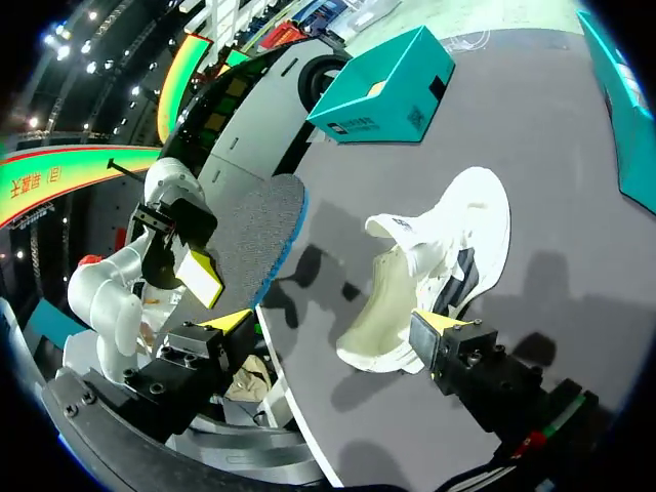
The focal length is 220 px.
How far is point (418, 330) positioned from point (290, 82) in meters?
2.85

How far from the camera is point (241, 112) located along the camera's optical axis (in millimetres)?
2025

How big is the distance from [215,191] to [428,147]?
2.42m

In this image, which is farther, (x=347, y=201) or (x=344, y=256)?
(x=347, y=201)

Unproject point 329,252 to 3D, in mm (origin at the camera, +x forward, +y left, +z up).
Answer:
(501, 8, -39)

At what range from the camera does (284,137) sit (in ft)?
7.88

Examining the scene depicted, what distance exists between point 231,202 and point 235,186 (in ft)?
0.66

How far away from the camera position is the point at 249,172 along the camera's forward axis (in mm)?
2349

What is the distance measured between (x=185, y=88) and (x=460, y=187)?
6509 mm

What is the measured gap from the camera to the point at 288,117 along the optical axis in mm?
2319

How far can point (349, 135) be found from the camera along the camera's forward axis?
579 millimetres

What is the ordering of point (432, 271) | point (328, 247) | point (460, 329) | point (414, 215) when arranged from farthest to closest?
point (328, 247), point (414, 215), point (432, 271), point (460, 329)

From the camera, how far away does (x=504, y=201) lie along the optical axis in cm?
19.5

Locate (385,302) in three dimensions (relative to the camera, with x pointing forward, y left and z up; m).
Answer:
(0.237, -0.061, -0.077)

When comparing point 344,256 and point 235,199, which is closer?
point 344,256

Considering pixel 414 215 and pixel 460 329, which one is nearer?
pixel 460 329

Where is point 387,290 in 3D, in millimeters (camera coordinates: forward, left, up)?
(236, -62, -62)

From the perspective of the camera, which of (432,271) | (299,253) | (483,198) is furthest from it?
(299,253)

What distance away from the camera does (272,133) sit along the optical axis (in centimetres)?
230.5

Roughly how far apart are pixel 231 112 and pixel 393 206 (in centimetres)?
250.1

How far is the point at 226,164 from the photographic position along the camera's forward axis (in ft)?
7.12

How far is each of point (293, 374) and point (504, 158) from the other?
1.958 feet

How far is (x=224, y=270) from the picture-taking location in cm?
14.0
